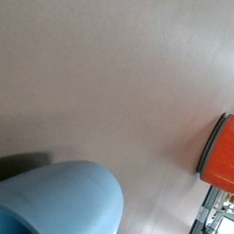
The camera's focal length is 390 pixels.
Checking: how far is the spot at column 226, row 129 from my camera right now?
Around 87.5 cm.
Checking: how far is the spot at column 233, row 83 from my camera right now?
Around 86.7 cm.
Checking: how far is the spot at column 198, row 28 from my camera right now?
Around 45.3 cm.
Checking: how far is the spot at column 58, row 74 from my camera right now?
Around 23.3 cm.
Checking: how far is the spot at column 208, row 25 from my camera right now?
Around 48.2 cm.
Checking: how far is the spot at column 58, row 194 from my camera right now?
Around 19.4 cm.
